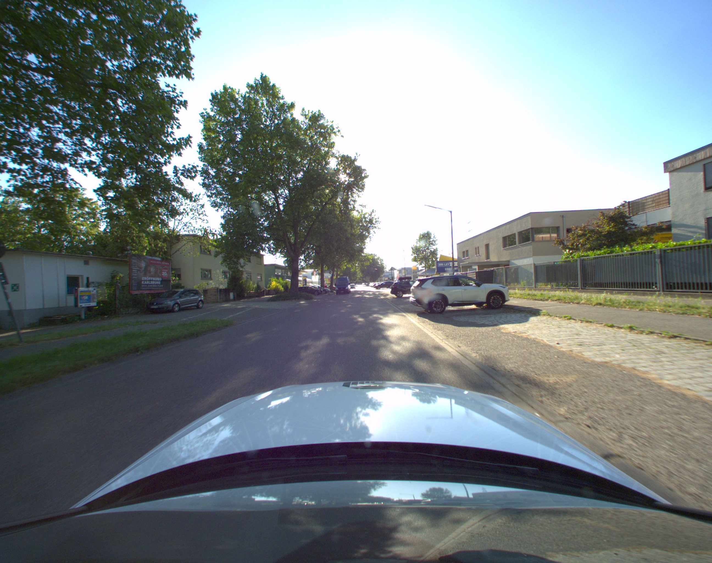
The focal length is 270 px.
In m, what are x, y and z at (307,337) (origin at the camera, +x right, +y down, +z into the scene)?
(-1.40, 1.46, 6.92)

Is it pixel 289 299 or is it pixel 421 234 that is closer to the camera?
pixel 289 299

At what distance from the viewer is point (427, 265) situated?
7015 cm

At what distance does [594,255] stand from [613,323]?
11.1 metres

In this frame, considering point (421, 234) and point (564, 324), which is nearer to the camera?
point (564, 324)

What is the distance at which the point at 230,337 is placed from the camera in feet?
24.9

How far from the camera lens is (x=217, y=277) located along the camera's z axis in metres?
36.7

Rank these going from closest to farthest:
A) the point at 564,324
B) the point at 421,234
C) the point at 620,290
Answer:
the point at 564,324, the point at 620,290, the point at 421,234

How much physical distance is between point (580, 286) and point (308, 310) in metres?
16.1

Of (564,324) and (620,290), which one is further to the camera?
(620,290)

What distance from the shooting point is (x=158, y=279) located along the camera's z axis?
19694mm

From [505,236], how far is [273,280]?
132 feet

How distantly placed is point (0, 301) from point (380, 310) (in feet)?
62.5

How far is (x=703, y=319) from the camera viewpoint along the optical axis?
6.47 meters

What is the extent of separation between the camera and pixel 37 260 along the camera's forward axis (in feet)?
45.8

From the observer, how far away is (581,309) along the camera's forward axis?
367 inches

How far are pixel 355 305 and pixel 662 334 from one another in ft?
45.9

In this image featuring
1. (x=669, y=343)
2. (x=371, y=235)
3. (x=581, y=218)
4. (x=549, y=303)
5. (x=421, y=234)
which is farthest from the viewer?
(x=421, y=234)

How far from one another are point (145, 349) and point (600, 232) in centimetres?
2290

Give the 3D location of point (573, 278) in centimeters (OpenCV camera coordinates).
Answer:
(1307, -6, 1634)

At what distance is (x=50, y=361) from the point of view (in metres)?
4.78

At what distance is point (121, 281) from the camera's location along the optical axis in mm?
18862

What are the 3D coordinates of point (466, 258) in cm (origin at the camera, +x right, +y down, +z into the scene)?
(1806, -363, 4556)
